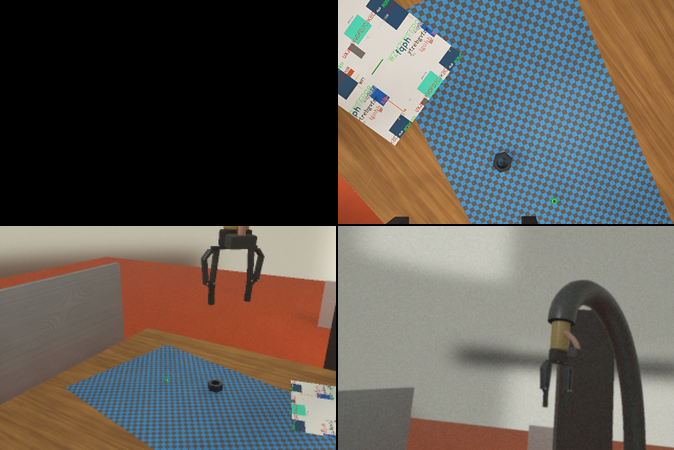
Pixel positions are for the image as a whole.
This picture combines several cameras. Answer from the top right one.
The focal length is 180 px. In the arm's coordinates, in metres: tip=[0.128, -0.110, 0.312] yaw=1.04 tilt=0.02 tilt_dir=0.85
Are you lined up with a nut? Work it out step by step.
Nut: at (502, 167)
Spot straight below the gripper: (492, 156)
Gap right in the image ≈ 0.019 m
Gap up in the image ≈ -0.019 m
Image right, in the arm's axes = (cos(yaw), sin(yaw)) = (cos(1.04), sin(1.04)) = (0.506, 0.862)
Image up, in the arm's axes = (-sin(yaw), cos(yaw)) = (-0.862, 0.506)
Move = gap right × image right + gap up × image up = 0.019 × (0.506, 0.862) + (-0.019) × (-0.862, 0.506) = (0.026, 0.007) m
New position = tip + move = (0.128, -0.110) + (0.026, 0.007) = (0.154, -0.103) m
Length of the move = √(0.026² + 0.007²) = 0.027 m
Lined up (within 0.02 m)? 0.027 ≥ 0.02, so no
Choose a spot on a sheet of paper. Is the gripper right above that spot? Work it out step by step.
Sheet of paper: at (383, 56)
Spot straight below the gripper: (492, 156)
Gap right in the image ≈ -0.193 m
Gap up in the image ≈ 0.183 m
Image right, in the arm's axes = (cos(yaw), sin(yaw)) = (cos(1.04), sin(1.04)) = (0.506, 0.862)
Image up, in the arm's axes = (-sin(yaw), cos(yaw)) = (-0.862, 0.506)
Move = gap right × image right + gap up × image up = -0.193 × (0.506, 0.862) + 0.183 × (-0.862, 0.506) = (-0.255, -0.074) m
New position = tip + move = (0.128, -0.110) + (-0.255, -0.074) = (-0.127, -0.184) m
Length of the move = √((-0.255)² + (-0.074)²) = 0.266 m
Lined up (within 0.02 m)? 0.266 ≥ 0.02, so no
